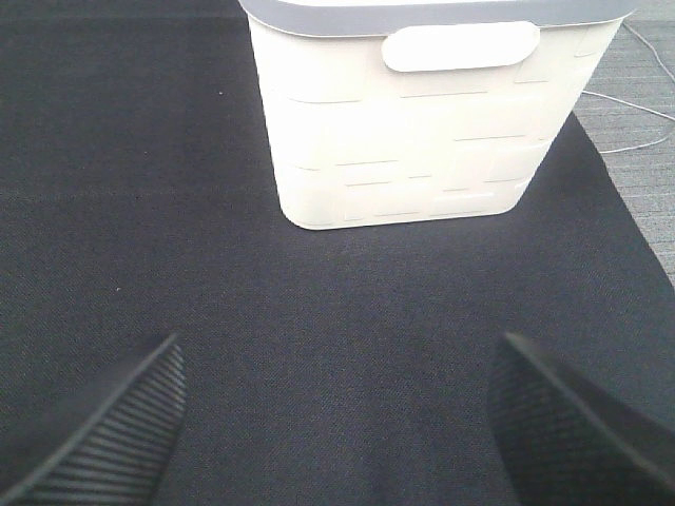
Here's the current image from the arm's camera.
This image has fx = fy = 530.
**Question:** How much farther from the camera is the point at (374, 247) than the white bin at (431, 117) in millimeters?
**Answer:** 89 mm

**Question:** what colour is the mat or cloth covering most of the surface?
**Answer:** It's black, or a very dark navy.

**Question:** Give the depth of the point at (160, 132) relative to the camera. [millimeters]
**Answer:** 516 mm

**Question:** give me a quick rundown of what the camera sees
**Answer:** A pale plastic bin with a grey rim sits near the top of the view on a dark fabric-like surface. Two dark ribbed gripper fingers show at the bottom corners, with nothing between them. Off to the right is a grey streaky surface with a thin pale cord on it.

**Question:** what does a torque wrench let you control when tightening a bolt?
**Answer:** How much torque is applied

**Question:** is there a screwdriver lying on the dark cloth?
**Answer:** No, there's no screwdriver on the cloth.

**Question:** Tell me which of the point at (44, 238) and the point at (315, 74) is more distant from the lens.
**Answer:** the point at (44, 238)

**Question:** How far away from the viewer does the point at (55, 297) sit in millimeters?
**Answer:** 397 mm

